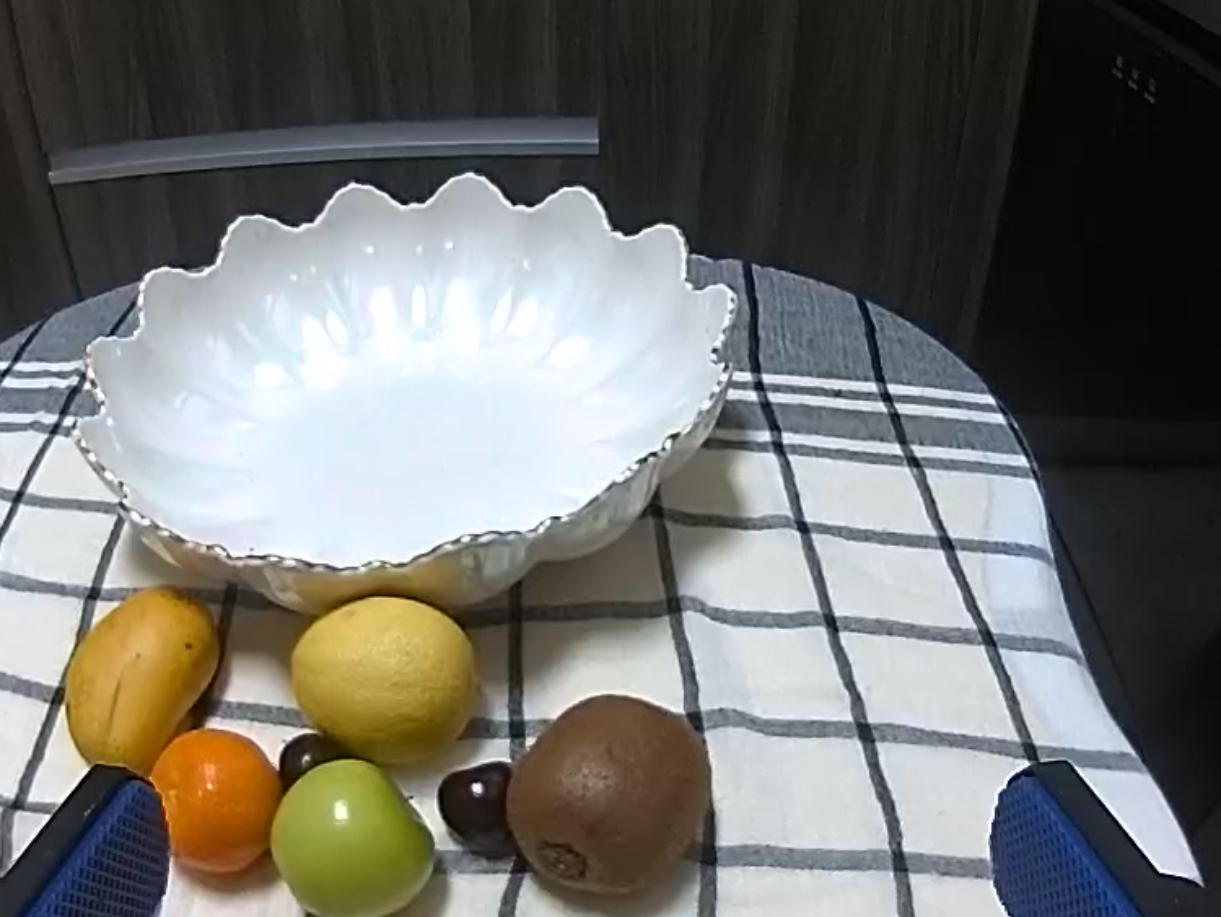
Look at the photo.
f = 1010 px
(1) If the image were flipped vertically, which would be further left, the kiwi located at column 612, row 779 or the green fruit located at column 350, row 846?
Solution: the green fruit
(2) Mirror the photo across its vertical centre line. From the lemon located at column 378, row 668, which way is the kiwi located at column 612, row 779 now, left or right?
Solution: left
